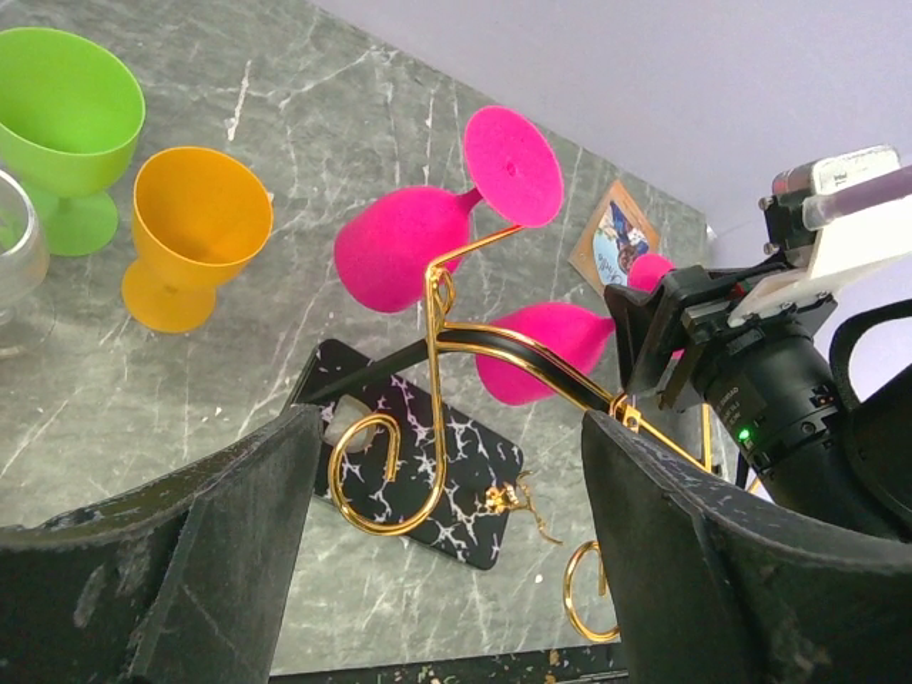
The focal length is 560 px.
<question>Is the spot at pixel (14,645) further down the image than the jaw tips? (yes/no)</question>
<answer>yes</answer>
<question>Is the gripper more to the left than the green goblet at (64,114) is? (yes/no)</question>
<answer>no</answer>
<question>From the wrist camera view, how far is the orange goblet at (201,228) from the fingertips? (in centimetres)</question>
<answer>34.3</answer>
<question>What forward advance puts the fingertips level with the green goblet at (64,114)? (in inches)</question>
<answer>10.8</answer>
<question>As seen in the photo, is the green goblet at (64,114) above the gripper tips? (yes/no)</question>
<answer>yes</answer>
